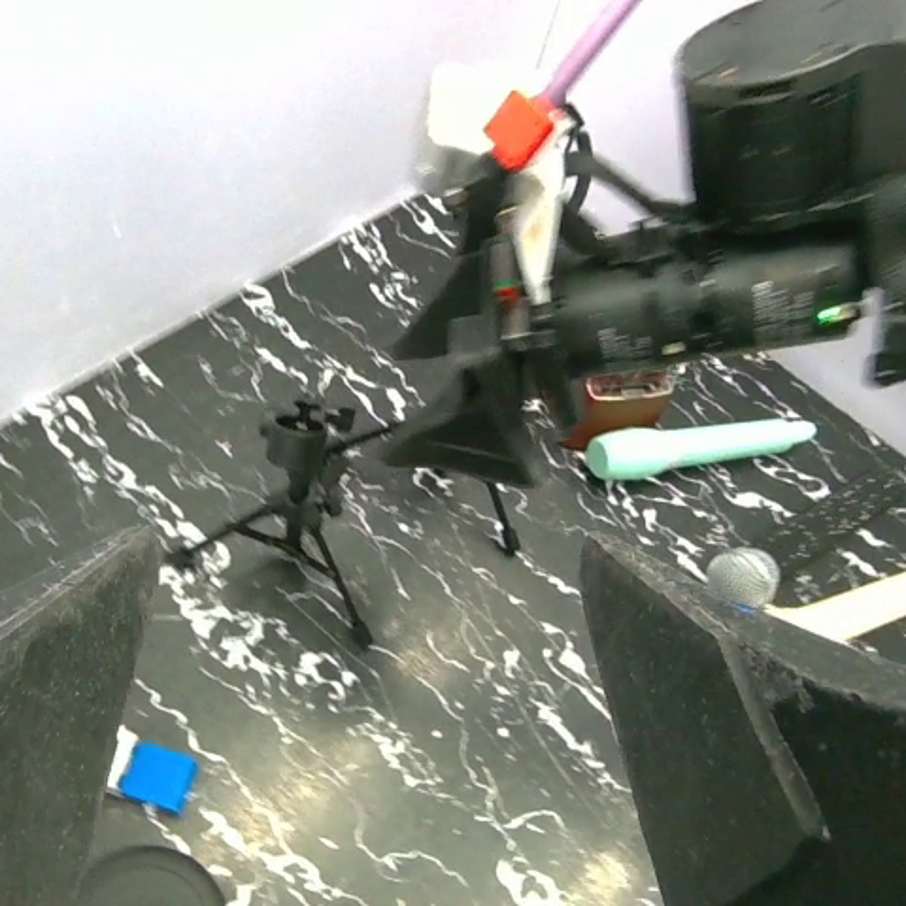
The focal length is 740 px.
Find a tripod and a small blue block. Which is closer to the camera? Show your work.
Tripod: pixel (308, 442), depth ≈ 36.0 cm
Small blue block: pixel (157, 778), depth ≈ 45.3 cm
Comparison: 36.0 < 45.3
Closer to the camera: tripod
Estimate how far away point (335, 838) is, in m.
0.478
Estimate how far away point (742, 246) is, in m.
0.269
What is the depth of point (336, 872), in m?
0.469
